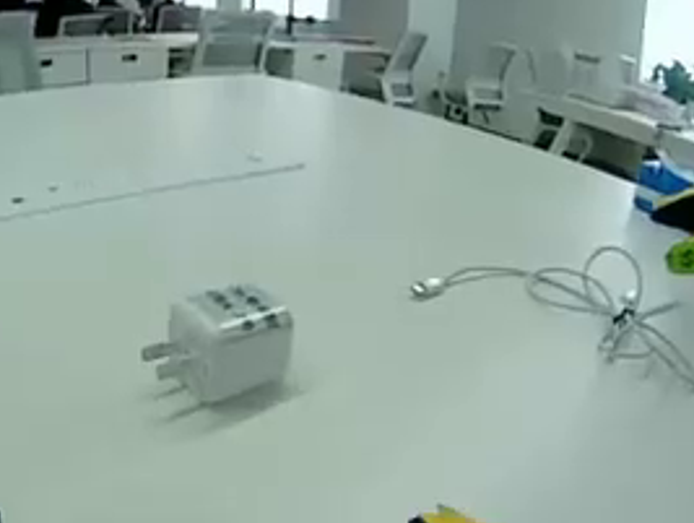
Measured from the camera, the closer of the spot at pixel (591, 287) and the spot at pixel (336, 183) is the spot at pixel (591, 287).
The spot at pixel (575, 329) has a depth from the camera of 30.4 centimeters.
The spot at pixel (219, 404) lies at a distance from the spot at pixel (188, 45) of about 268.9 centimeters.
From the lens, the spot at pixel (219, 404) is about 20.6 centimeters away.
